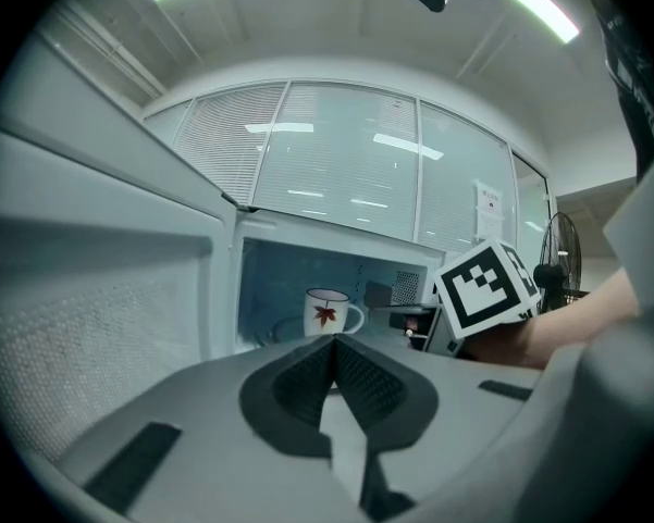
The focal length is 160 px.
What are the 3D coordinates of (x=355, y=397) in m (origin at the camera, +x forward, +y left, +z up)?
(0.080, -0.016, -0.080)

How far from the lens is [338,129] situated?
3.146ft

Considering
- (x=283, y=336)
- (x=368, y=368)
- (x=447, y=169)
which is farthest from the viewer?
(x=447, y=169)

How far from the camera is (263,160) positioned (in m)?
0.986

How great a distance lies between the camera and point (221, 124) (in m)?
0.994

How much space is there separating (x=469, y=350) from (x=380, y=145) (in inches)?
49.04

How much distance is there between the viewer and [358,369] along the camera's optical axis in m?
0.082

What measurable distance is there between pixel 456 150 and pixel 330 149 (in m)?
1.011

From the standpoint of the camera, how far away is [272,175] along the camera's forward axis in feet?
3.235

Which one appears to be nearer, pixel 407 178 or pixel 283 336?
pixel 283 336

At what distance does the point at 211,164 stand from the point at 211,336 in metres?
1.436

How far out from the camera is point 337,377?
0.098 m

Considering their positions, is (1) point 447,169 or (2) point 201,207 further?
(1) point 447,169

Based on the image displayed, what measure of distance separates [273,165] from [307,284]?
934 millimetres

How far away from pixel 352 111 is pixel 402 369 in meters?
1.476

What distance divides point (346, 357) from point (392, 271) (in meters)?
0.284

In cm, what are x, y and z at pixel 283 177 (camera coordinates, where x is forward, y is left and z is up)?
(98.3, 28.7, 54.7)

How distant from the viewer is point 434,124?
3.040 ft

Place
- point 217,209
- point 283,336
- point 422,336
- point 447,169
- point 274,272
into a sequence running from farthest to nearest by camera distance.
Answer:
point 447,169 → point 274,272 → point 283,336 → point 422,336 → point 217,209

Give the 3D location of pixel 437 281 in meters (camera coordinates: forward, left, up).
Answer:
(0.134, -0.102, -0.019)

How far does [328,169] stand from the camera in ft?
3.182

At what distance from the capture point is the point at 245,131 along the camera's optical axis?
0.988 meters

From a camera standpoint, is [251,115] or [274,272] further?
[251,115]
